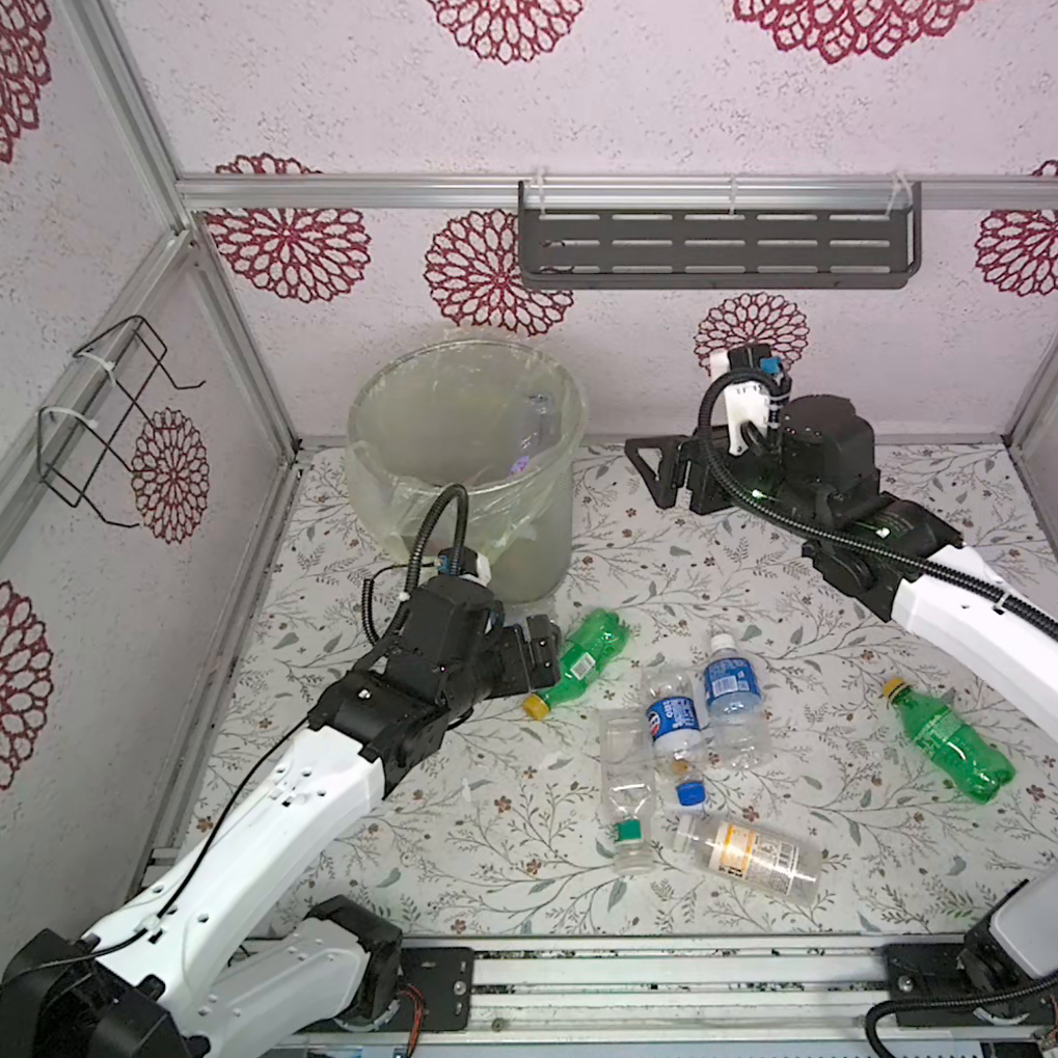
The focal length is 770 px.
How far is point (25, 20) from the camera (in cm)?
72.7
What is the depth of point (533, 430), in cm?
98.7
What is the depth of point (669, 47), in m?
0.83
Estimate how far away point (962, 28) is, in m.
0.83
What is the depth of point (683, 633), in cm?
101.2
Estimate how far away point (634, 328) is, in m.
1.13
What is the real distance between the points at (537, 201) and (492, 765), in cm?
67.8
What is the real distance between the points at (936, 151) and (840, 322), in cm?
25.7
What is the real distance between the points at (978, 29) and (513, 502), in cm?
71.3
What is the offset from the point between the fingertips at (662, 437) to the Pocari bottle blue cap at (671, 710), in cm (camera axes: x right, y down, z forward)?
1.6, 29.9, 12.4
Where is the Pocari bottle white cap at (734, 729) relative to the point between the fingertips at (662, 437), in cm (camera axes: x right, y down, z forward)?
9.7, 33.5, 17.8
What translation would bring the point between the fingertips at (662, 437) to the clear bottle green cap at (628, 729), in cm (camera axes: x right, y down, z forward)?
-3.2, 32.0, 12.6
